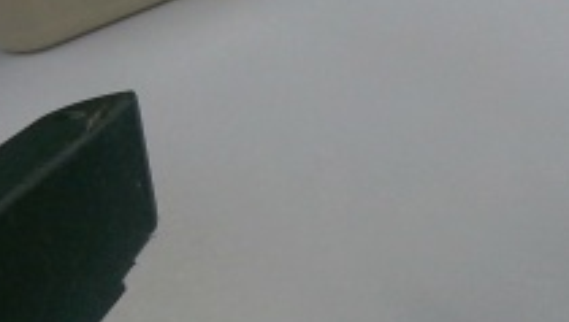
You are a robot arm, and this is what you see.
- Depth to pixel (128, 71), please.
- From the viewpoint of this photo, pixel (128, 71) is 0.394m away.
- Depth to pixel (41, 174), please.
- From the viewpoint of this photo, pixel (41, 174) is 0.070m away.
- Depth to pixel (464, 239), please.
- From the viewpoint of this photo, pixel (464, 239) is 0.268m away.
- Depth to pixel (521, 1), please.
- From the viewpoint of this photo, pixel (521, 1) is 0.406m away.
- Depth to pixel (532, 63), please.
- From the viewpoint of this photo, pixel (532, 63) is 0.352m away.
